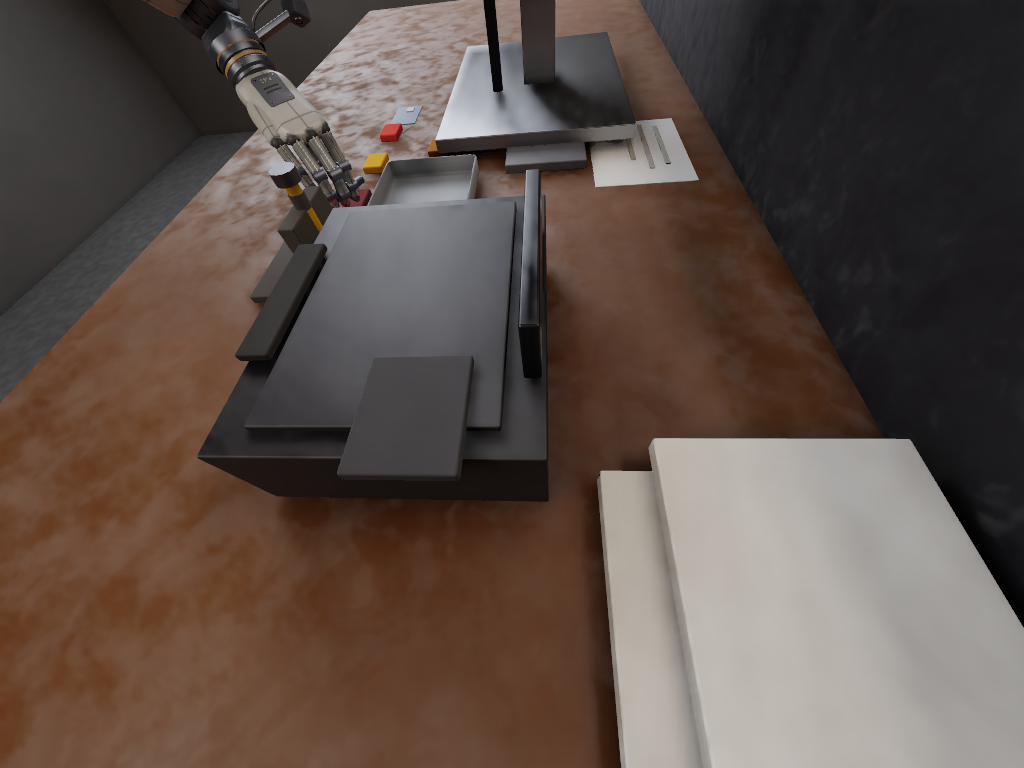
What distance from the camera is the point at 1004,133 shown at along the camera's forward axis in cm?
22.5

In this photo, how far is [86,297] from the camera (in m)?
1.770

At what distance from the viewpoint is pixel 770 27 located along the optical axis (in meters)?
0.456

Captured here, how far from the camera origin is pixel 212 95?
2.549m

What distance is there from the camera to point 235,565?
30.0 cm

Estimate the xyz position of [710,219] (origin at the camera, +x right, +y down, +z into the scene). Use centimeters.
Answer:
(26.5, -22.0, 49.1)

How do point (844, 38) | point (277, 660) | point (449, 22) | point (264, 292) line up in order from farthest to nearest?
point (449, 22)
point (264, 292)
point (844, 38)
point (277, 660)

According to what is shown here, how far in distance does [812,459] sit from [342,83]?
1.227m

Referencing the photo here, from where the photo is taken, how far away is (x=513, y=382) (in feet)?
0.856

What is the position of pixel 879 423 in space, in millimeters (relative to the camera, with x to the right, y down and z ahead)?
(312, 34, 312)

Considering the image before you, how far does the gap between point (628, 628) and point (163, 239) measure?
82.3cm

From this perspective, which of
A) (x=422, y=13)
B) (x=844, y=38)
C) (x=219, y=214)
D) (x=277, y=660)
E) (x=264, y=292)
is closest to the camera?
(x=277, y=660)

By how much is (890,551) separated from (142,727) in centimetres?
49.9

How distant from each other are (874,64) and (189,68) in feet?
12.139

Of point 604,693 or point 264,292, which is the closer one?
point 604,693

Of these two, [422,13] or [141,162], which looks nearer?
[422,13]

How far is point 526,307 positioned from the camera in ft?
0.731

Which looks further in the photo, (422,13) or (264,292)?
(422,13)

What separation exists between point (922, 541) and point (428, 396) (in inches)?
12.76

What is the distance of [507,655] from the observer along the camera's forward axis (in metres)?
0.251

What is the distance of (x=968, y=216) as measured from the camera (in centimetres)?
24.4

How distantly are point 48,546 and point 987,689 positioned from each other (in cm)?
66.6

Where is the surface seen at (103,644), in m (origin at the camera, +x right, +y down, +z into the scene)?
(-0.307, 0.196, 0.277)
